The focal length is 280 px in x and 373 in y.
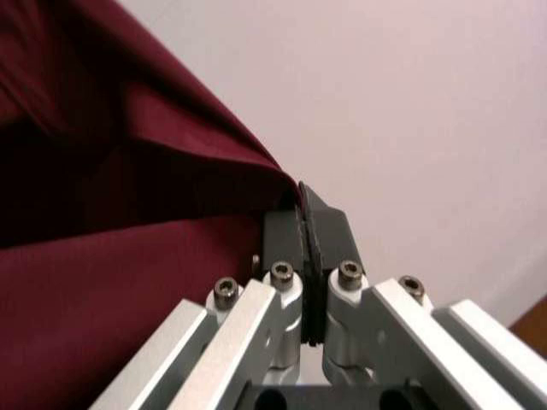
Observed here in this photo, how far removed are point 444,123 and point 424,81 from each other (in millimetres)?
67

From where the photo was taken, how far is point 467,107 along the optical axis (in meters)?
0.500

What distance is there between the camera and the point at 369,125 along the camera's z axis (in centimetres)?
50.9

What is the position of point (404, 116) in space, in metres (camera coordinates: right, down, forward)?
(0.244, -0.122, 0.504)

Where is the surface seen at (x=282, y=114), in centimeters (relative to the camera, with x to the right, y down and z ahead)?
(2.2, -12.7, 52.0)

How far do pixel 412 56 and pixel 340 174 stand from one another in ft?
0.670

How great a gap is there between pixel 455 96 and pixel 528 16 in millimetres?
159

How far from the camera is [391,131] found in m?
0.507

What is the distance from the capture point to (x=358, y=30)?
502 mm

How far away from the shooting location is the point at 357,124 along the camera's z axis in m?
0.511

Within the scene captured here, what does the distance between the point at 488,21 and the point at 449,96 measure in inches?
4.63

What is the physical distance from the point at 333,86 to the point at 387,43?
0.111 metres

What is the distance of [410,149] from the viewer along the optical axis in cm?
50.6

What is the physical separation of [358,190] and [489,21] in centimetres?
32.1

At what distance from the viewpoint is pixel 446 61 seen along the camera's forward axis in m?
0.497

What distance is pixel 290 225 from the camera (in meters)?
0.118

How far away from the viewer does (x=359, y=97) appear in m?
0.510

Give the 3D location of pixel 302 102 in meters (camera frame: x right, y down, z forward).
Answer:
(0.058, -0.145, 0.518)
